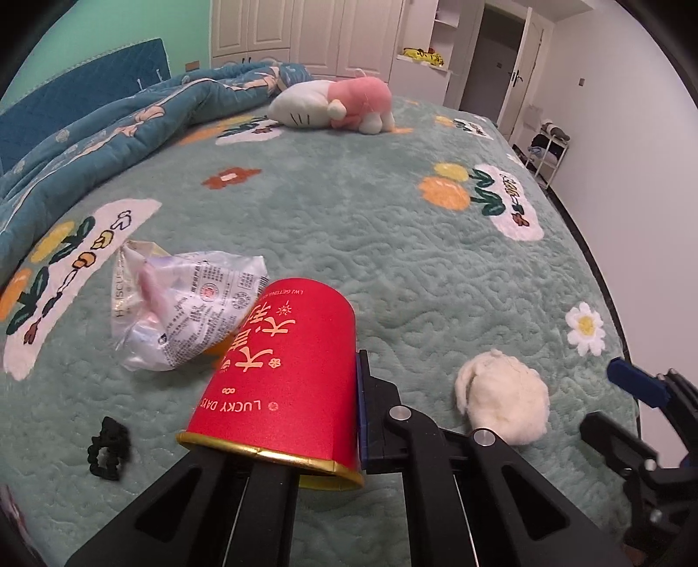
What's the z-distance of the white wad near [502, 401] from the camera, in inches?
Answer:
Depth: 5.5 in.
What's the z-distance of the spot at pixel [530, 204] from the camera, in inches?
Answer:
Depth: 14.2 in.
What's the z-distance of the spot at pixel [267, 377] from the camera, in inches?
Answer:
Depth: 3.0 in.
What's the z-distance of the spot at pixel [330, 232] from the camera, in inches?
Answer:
Depth: 10.2 in.
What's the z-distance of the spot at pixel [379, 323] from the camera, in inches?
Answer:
Depth: 7.8 in.
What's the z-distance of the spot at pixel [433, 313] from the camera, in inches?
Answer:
Depth: 8.1 in.
